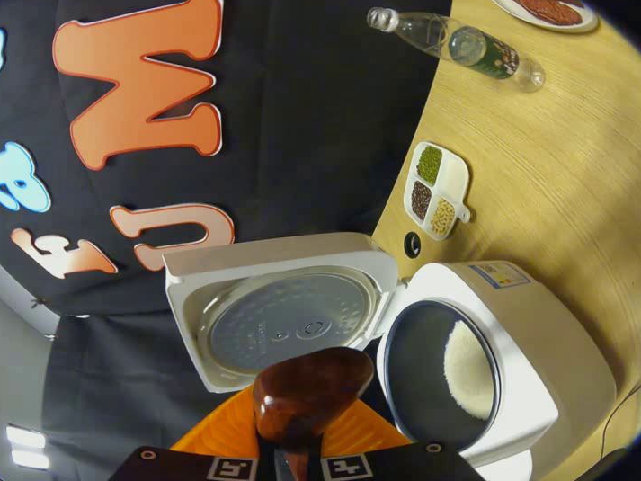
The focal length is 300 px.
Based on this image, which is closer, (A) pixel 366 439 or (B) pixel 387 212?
(A) pixel 366 439

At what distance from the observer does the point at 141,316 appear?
2.969ft

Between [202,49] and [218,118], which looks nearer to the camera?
[202,49]

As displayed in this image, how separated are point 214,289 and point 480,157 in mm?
418

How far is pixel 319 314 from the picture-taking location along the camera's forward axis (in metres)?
0.28

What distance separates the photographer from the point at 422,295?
0.28 metres

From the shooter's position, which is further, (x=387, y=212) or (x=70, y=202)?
(x=387, y=212)

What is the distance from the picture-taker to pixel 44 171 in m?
0.40

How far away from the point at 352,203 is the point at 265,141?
0.29m

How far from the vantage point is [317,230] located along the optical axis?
30.56 inches

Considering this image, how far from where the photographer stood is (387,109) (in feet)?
1.68

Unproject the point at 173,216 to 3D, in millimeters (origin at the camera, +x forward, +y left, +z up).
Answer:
(613, 342, 68)

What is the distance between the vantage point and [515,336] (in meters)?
0.16

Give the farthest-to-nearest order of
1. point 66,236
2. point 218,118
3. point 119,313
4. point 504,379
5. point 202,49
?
point 119,313
point 66,236
point 218,118
point 202,49
point 504,379

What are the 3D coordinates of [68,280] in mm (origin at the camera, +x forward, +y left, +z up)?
(652, 797, -142)

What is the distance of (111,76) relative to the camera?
314 mm

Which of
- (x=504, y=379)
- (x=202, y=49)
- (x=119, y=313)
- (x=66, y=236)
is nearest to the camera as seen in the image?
(x=504, y=379)

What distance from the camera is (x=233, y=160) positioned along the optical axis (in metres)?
0.54

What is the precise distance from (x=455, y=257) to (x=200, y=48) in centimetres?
58.8

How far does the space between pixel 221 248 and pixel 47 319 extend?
1221 mm

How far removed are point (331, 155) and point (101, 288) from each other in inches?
32.69

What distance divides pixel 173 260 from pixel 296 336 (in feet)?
0.53

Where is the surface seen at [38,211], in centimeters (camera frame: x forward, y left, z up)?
(46.1, 70.5, 9.5)
